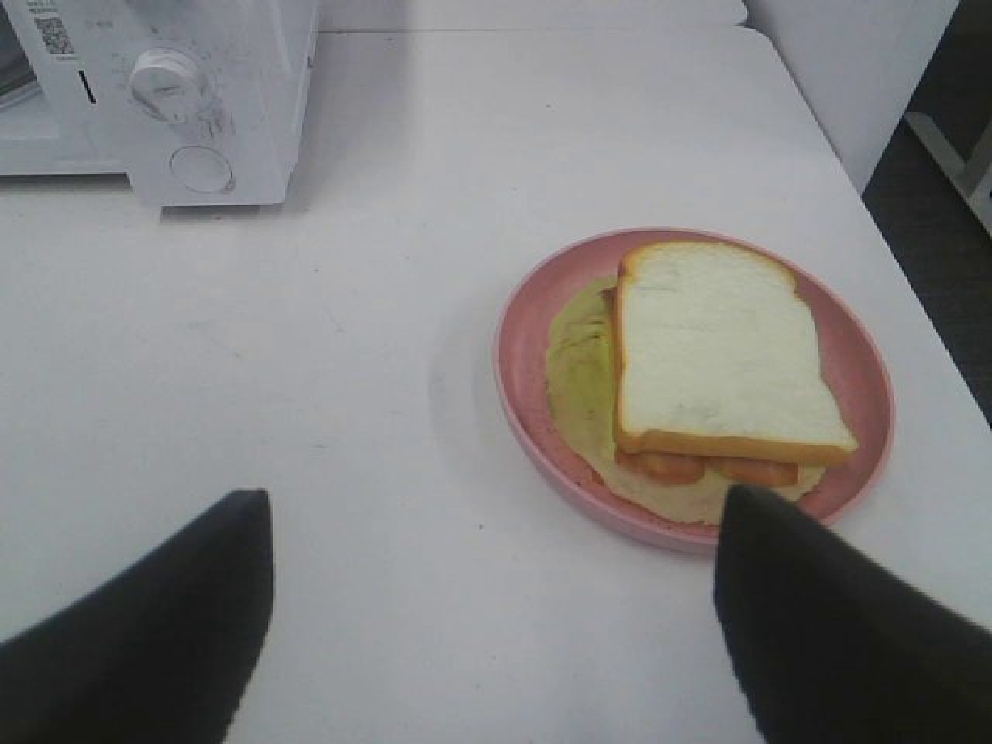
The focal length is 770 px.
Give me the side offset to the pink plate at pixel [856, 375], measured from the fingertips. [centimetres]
20.3 centimetres to the right
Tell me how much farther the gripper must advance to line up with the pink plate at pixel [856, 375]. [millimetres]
287 millimetres
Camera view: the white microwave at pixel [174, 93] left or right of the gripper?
left
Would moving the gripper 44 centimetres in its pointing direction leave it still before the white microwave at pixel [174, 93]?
no
